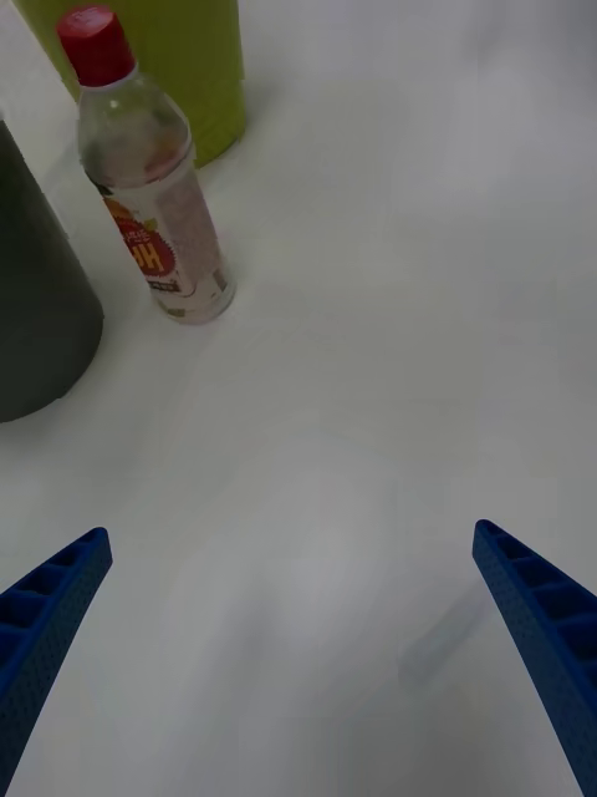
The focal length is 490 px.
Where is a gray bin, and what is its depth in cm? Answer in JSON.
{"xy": [35, 305], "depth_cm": 32.0}
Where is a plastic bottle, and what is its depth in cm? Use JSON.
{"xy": [149, 181], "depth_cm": 28.1}
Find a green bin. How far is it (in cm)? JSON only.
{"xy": [174, 62], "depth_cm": 39.1}
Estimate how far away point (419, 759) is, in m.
0.272
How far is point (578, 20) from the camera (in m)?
0.525
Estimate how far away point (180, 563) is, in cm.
32.8
